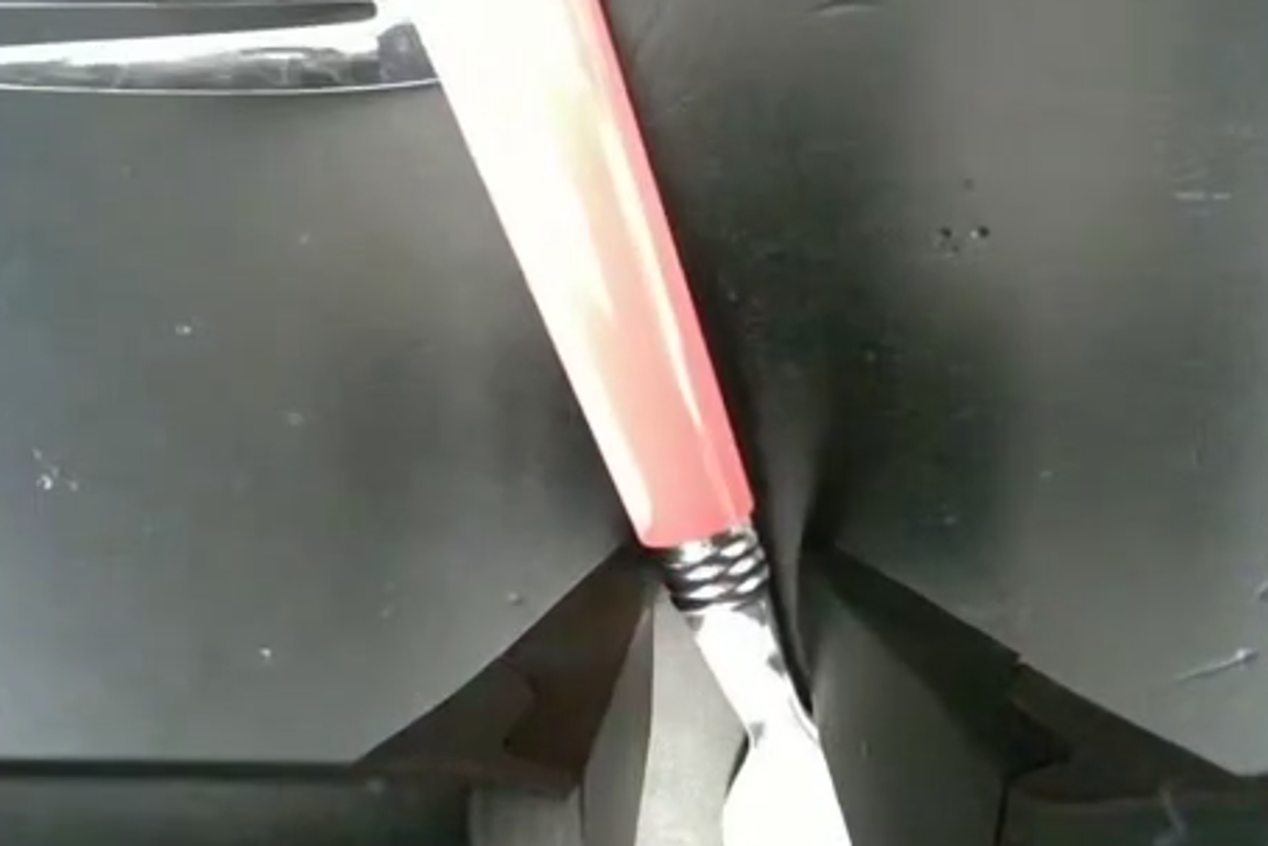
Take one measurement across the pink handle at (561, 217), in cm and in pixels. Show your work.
Real size ≈ 1.5 cm
Endpoints: (509, 239), (652, 181)
Size in the image = √((652 − 509)² + (239 − 181)²) = 154 px
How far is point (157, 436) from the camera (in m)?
0.103
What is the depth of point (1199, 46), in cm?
8.0
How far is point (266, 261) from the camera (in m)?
0.095
